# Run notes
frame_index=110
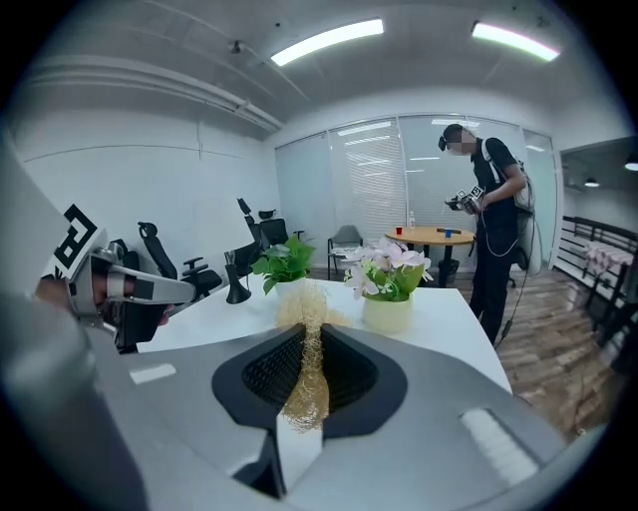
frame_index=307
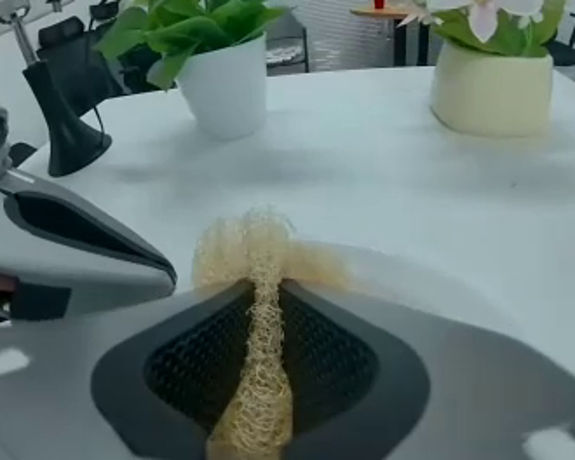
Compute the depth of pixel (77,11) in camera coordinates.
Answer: around 3.8ft
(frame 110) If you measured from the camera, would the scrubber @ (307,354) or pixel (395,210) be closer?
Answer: the scrubber @ (307,354)
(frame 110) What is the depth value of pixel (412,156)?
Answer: around 5.4ft
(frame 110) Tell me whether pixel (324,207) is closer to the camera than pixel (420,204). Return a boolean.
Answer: false
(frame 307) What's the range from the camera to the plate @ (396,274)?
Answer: around 0.4ft
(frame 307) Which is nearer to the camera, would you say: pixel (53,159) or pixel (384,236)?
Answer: pixel (384,236)
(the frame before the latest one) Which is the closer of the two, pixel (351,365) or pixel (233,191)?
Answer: pixel (351,365)
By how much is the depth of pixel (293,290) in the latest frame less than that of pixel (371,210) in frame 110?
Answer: 6.5ft
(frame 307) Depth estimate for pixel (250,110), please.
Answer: around 0.8ft
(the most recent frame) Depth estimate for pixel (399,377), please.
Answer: around 0.2ft
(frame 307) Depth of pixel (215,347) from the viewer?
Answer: around 0.3ft
